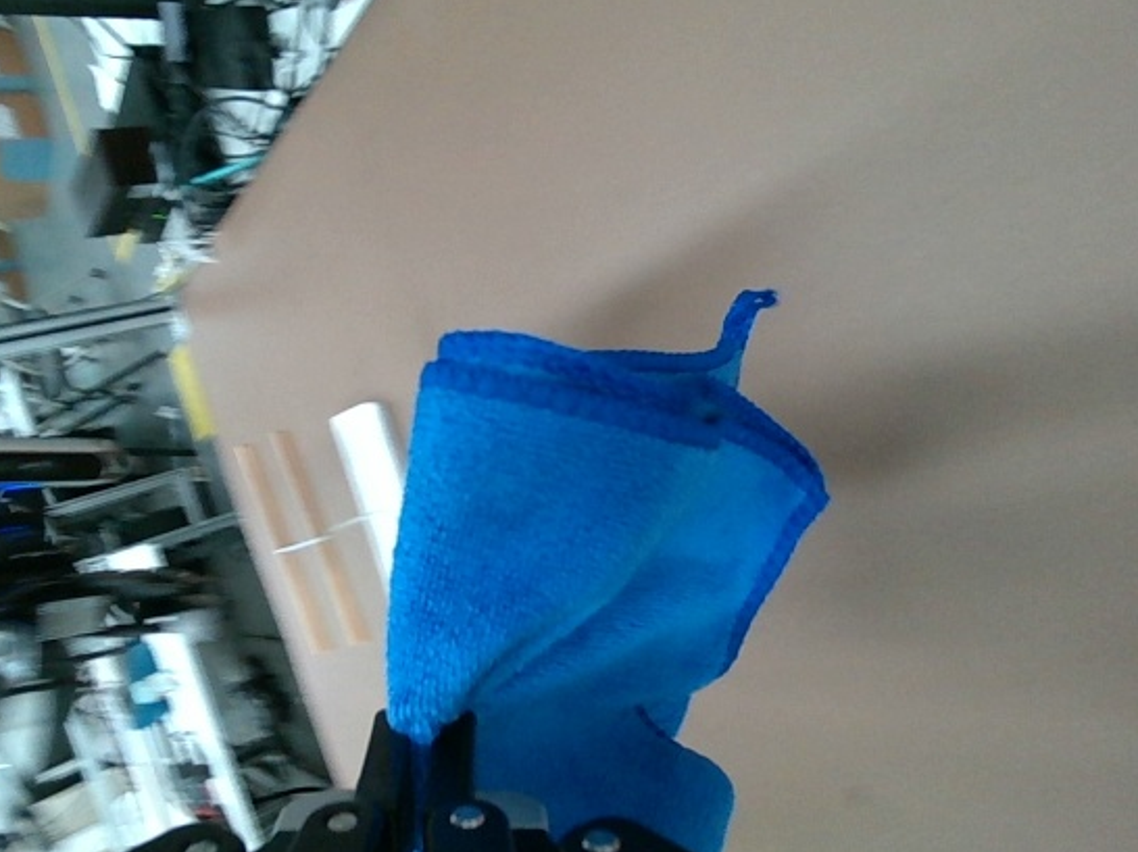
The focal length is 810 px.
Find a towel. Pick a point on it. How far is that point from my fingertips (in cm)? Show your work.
Where the fingertips would meet: pixel (425, 755), depth ≈ 16.4 cm
Towel: pixel (609, 509), depth ≈ 15.5 cm
Ahead = object depth - fingertip depth = 15.5 - 16.4 = -0.9 cm
Right of the fingertips ≈ 3.6 cm
Down from the fingertips ≈ -5.1 cm
Distance = √(ahead² + right² + down²) = √((-0.9)² + 3.6² + (-5.1)²) = 6.3 cm
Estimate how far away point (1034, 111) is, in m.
0.34
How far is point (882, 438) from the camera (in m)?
0.44
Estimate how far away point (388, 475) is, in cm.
90.3
